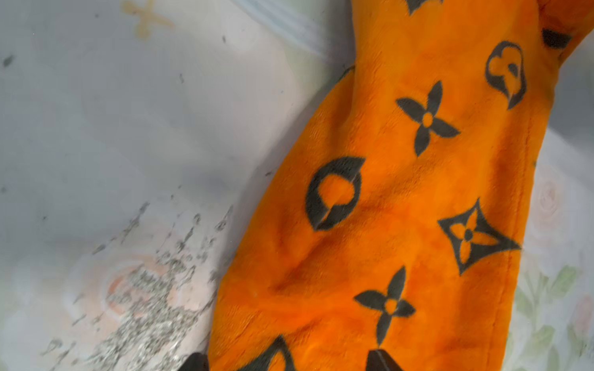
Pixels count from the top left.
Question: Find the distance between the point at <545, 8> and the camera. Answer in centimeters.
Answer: About 22 cm.

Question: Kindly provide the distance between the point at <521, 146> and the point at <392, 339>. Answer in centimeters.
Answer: About 17 cm.

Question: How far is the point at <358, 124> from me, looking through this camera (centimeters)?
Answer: About 16 cm.

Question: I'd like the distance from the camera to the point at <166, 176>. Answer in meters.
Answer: About 0.14 m.

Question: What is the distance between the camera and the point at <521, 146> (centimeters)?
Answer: About 21 cm.

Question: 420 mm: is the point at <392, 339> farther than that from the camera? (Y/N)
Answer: N.

